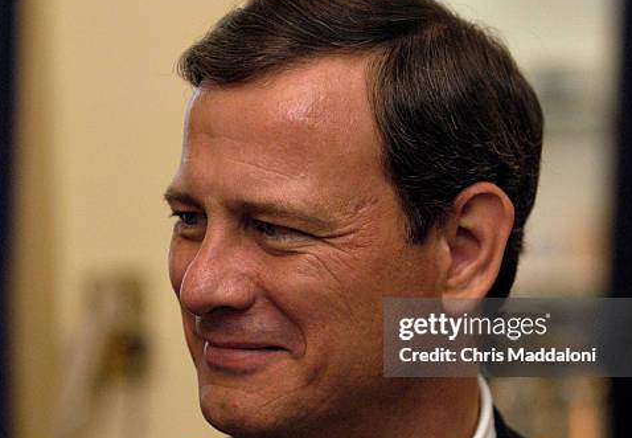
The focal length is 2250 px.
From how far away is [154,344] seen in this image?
18.3 ft

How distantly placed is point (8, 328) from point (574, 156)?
2.88 m

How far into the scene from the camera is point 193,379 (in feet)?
18.3

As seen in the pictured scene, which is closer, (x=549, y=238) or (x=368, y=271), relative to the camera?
(x=368, y=271)

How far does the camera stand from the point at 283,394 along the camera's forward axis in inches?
103

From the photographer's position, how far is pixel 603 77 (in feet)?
17.7

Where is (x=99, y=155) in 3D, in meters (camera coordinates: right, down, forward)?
(-0.54, -0.16, 5.65)

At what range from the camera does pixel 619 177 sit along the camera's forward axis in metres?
4.60

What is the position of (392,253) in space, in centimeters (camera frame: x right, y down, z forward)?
(9, 4, 275)

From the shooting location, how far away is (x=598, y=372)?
440cm

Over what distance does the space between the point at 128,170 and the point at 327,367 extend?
3018 millimetres

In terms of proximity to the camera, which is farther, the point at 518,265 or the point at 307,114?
the point at 518,265

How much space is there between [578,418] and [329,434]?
8.30ft

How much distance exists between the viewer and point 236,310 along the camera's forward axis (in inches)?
103

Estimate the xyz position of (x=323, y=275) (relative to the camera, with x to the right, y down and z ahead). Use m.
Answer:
(0.01, 0.07, 2.65)

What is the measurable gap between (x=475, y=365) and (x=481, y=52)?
427 millimetres

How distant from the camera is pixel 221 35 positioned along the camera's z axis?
113 inches

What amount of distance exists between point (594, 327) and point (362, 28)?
132 centimetres

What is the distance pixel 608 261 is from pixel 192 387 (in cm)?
130

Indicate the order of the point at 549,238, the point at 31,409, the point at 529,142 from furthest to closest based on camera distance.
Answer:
1. the point at 549,238
2. the point at 31,409
3. the point at 529,142

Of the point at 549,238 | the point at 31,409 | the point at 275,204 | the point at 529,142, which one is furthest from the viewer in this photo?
the point at 549,238

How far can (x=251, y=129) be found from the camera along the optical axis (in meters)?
2.65

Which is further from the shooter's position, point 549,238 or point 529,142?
point 549,238
